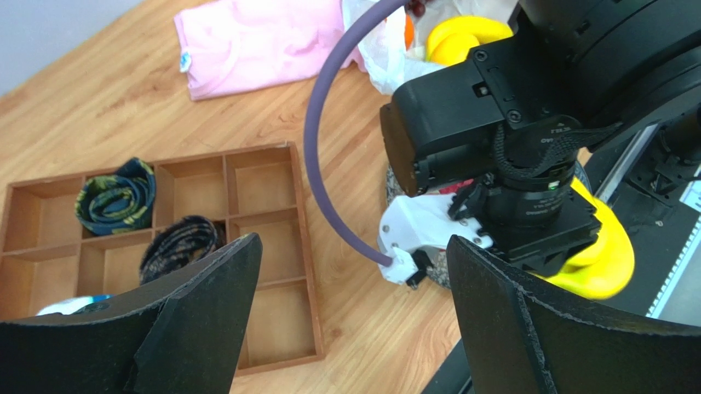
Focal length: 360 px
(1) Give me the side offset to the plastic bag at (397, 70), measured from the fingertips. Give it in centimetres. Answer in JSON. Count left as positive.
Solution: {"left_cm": -4.6}
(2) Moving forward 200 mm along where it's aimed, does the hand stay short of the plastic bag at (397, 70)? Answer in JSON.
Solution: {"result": true}
